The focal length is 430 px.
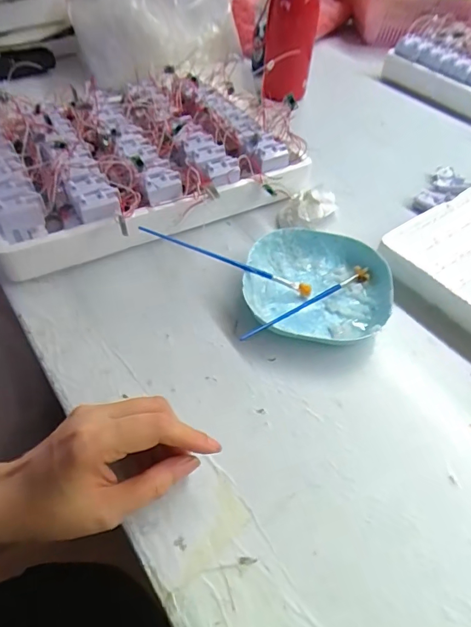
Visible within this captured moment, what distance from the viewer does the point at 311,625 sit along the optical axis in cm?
24.7

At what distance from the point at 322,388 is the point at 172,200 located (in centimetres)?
23.3

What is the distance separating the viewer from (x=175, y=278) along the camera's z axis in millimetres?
420

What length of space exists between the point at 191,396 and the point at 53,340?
13.0cm

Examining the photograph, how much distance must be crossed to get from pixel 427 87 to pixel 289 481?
69.6cm

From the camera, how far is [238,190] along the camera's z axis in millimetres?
457

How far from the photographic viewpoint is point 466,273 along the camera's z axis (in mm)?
419

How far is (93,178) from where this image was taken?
420mm

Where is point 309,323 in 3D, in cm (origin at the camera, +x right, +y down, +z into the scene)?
(6.6, 0.9, 38.9)

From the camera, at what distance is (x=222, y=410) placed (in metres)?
0.331

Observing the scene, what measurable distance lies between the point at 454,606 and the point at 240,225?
1.233 ft

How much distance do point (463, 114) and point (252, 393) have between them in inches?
24.51

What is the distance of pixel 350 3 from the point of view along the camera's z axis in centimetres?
94.6

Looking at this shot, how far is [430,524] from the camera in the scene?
285mm

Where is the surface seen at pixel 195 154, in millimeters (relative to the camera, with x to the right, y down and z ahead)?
(-42, -166, 454)

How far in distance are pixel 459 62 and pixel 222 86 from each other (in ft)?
1.285

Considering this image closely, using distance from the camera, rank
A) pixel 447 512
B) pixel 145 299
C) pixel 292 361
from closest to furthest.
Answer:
pixel 447 512 < pixel 292 361 < pixel 145 299

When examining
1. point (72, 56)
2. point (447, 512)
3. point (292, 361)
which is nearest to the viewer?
point (447, 512)

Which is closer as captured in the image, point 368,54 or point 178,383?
point 178,383

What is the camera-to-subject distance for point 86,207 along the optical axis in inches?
15.65

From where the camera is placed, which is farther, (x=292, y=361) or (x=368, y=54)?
(x=368, y=54)

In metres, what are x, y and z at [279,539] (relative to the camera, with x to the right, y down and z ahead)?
(0.028, 0.143, 0.275)

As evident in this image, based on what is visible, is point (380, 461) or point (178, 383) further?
point (178, 383)
